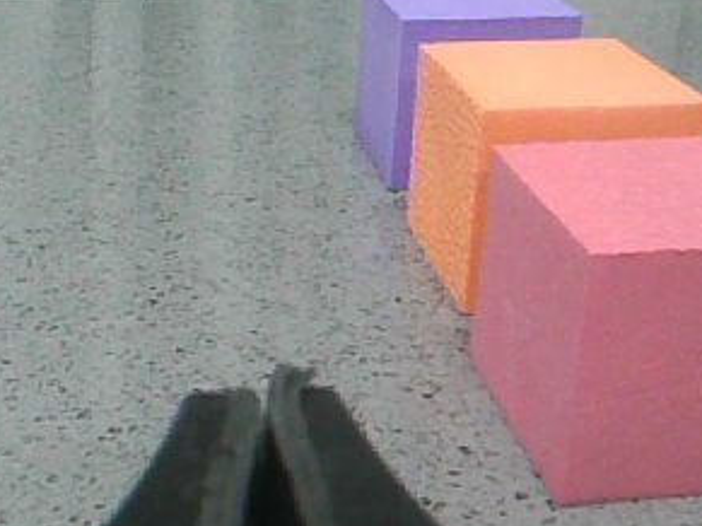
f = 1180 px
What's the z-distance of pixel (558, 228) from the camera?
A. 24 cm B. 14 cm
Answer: A.
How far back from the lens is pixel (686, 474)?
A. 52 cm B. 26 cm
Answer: B.
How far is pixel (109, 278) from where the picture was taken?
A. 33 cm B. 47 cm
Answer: A.
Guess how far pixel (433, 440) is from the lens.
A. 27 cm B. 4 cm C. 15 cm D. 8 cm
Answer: A.
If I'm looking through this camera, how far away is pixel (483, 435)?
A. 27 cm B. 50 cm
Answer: A.
